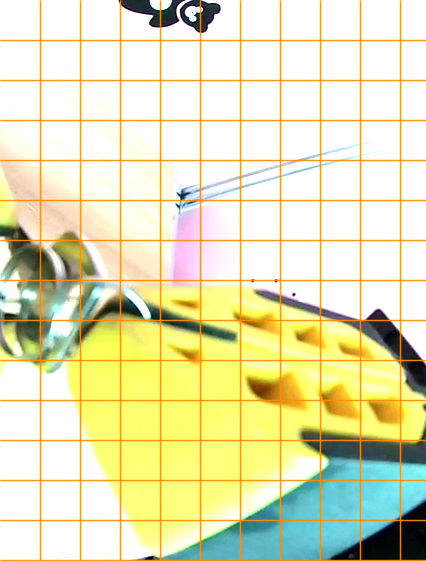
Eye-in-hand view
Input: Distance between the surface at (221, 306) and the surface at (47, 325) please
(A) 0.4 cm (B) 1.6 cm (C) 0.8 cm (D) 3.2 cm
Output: (D)
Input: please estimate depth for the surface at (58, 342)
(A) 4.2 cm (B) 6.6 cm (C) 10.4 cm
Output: (B)
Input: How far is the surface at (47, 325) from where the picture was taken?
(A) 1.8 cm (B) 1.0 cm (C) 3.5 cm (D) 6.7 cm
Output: (D)
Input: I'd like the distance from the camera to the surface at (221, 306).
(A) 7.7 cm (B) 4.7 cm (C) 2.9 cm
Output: (A)
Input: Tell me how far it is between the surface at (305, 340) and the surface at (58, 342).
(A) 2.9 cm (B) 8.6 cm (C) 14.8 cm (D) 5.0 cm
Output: (D)
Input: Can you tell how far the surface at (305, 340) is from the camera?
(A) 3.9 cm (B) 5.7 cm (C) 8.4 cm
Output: (C)
